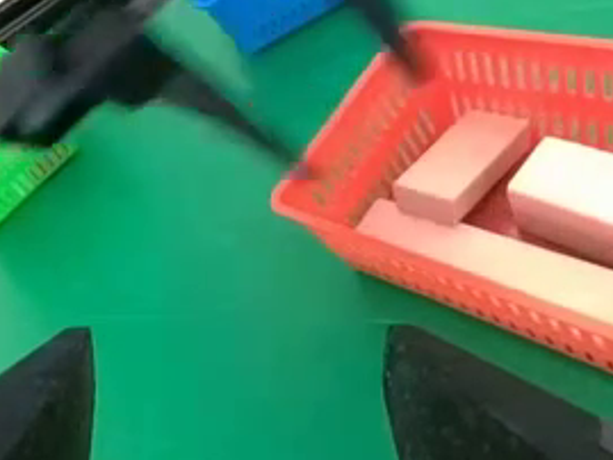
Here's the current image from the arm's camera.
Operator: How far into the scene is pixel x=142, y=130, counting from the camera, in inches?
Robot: 19.0 in
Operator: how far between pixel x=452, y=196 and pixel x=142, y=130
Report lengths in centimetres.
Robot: 24.3 cm
